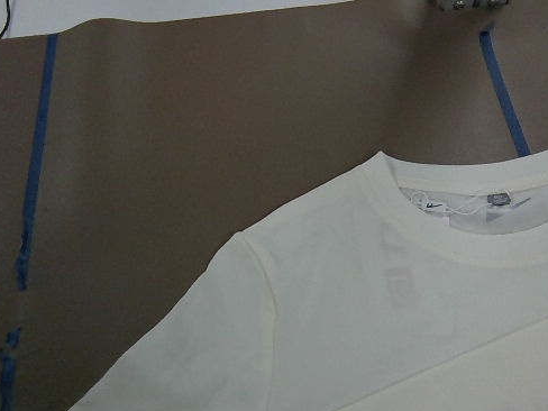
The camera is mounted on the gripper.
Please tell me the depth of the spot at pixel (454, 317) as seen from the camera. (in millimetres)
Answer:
354 millimetres
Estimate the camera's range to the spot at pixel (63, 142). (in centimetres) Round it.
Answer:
45 centimetres
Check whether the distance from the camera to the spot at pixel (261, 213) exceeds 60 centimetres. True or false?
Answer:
false
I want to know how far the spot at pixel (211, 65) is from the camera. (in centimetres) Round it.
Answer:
47 centimetres
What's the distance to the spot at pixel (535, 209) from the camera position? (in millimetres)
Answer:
388 millimetres
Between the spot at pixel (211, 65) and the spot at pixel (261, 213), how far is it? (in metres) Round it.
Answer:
0.16 metres
